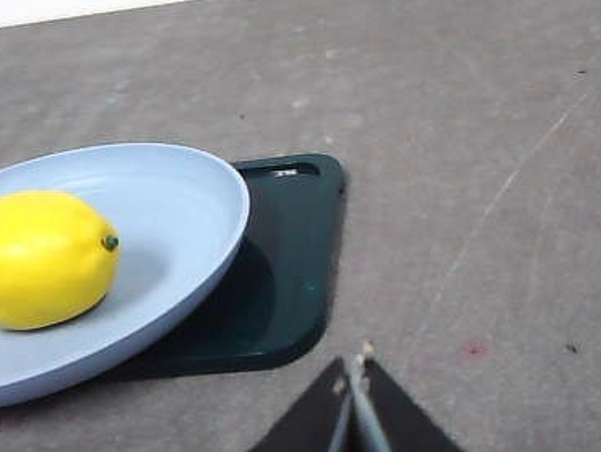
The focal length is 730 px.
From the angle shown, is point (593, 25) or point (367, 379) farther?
point (593, 25)

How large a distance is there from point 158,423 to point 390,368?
9.2 centimetres

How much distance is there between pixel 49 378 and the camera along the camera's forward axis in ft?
0.910

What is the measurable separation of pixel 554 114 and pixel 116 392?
0.286 meters

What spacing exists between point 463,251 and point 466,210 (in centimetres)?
3.4

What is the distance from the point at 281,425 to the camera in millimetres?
102

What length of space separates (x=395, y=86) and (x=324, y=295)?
0.736ft

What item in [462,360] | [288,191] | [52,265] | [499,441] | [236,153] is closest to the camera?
[499,441]

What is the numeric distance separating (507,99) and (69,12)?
0.513 m

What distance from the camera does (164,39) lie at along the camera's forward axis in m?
0.664

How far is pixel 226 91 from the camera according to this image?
21.36 inches

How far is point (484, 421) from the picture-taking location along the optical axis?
0.831ft

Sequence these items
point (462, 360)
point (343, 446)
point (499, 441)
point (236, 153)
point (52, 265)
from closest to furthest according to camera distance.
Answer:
1. point (343, 446)
2. point (499, 441)
3. point (462, 360)
4. point (52, 265)
5. point (236, 153)

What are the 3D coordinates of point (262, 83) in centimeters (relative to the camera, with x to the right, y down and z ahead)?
(-2.8, -10.4, 54.2)

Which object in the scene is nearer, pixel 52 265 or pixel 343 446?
pixel 343 446

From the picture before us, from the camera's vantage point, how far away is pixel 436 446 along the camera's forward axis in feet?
0.309

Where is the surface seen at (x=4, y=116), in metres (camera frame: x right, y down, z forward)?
(-0.226, -0.084, 0.582)

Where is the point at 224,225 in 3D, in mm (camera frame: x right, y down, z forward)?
(-36, 0, 352)

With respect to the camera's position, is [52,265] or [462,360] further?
[52,265]

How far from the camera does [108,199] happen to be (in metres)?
0.411

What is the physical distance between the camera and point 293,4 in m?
0.684

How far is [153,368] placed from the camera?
307 mm

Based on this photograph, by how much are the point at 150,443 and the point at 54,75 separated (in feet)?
1.445
